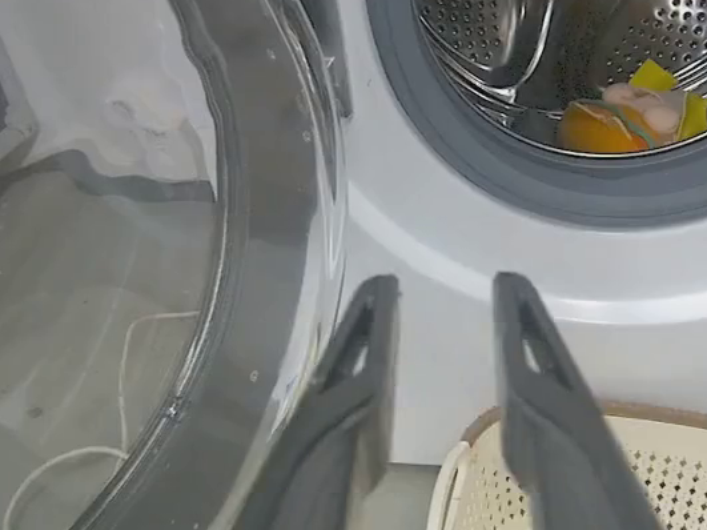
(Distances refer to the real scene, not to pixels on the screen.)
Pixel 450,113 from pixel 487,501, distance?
Roughly 35.3 centimeters.
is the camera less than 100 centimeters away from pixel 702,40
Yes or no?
Yes.
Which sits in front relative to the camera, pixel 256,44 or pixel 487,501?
Pixel 256,44.
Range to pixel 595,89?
Roughly 73.5 centimeters.
